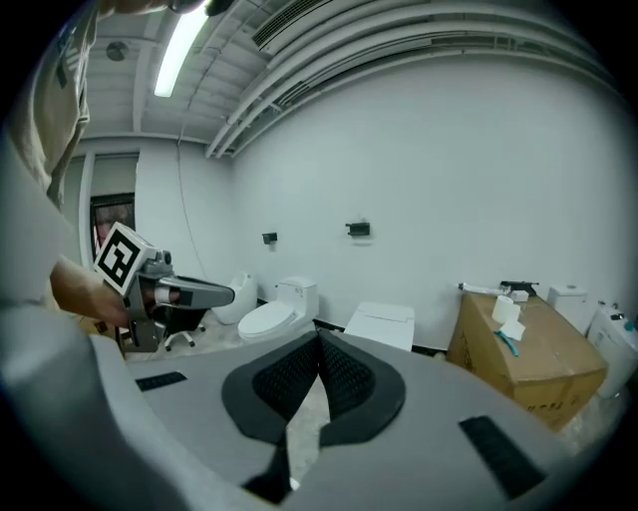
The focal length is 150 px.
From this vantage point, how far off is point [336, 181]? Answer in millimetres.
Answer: ~1237 mm
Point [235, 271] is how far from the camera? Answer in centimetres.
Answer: ~248.5 cm
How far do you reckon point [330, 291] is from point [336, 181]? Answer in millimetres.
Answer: ~1047 mm
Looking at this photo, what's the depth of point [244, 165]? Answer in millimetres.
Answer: ~2008 mm
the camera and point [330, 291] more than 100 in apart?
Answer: no
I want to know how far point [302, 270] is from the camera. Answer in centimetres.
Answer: ~165.8 cm
